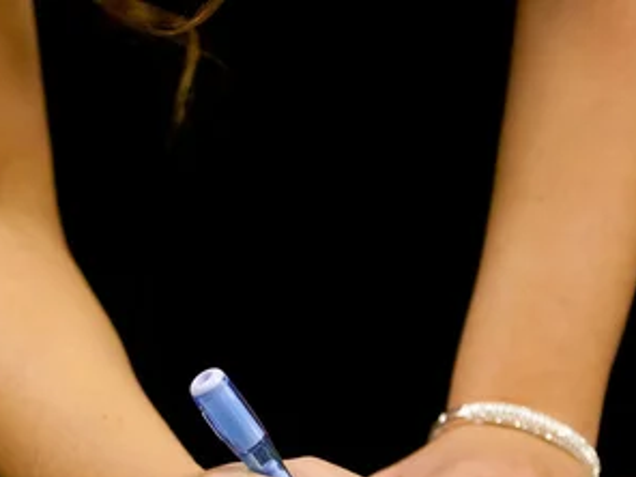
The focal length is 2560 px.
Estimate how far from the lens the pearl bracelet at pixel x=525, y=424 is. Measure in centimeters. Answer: Somewhere near 117.8 cm.
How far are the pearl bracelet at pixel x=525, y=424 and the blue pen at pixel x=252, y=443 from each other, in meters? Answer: I get 0.238 m.
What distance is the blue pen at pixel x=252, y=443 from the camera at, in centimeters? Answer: It's about 98.4 cm away.
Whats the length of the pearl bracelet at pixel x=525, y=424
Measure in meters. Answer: I'd put the pearl bracelet at pixel x=525, y=424 at 0.075 m.
